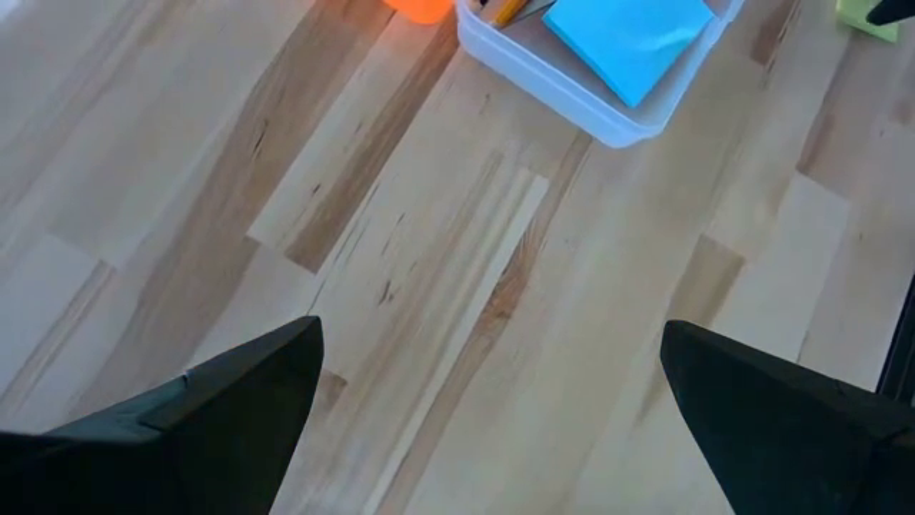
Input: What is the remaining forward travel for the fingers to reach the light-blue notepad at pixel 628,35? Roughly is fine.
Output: About 0.20 meters.
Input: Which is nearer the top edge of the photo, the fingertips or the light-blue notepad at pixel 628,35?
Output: The light-blue notepad at pixel 628,35.
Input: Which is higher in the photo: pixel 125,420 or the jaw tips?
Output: The jaw tips.
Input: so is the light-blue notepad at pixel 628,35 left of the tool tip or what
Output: No.
